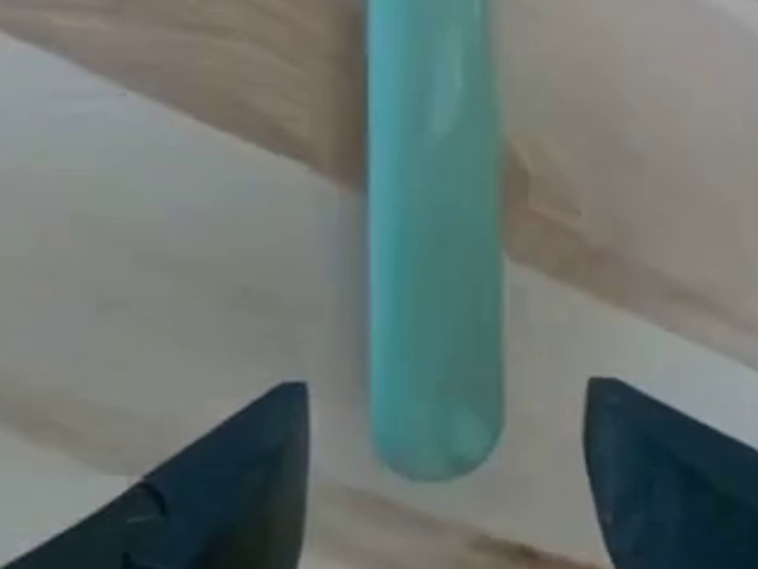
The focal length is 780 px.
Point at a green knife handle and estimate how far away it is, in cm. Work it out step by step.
Location: (426, 175)
Edge pixels: (366, 172), (500, 170)
Size in pixels = sqrt((500 - 366)^2 + (172 - 170)^2) = 134 px
Actual size: about 1.8 cm
Depth = focal length * actual size / size in pixels = 780 * 1.8 / 134 = 10.5 cm
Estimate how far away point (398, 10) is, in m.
0.100
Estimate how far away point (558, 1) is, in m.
0.109
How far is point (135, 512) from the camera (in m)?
0.068
